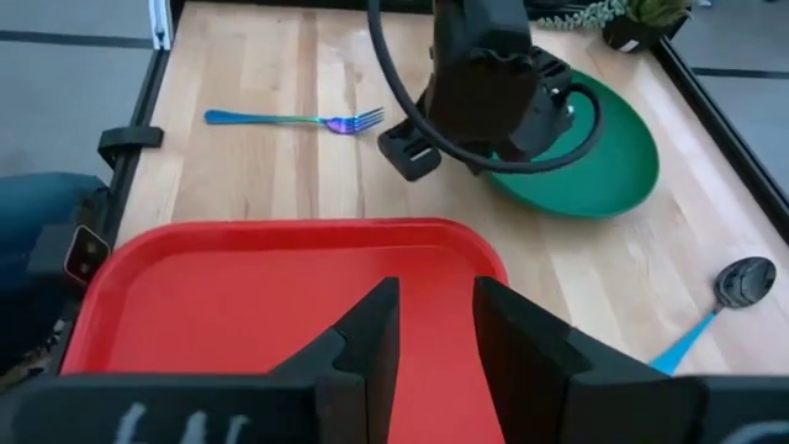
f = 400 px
**If the photo is revealed on screen with a downward wipe, which of the fork located at column 343, row 125 or the spoon located at column 746, row 278 shows up first?**
The fork.

**Is it accurate to tell a viewer of this photo that the spoon located at column 746, row 278 sits on the left side of the fork located at column 343, row 125?**
No.

**Scanning the photo from the right edge inward, does the spoon located at column 746, row 278 show up later than the fork located at column 343, row 125?**
No.

**After applying np.flipud to the image, which would appear higher, the spoon located at column 746, row 278 or the fork located at column 343, row 125?**
The spoon.

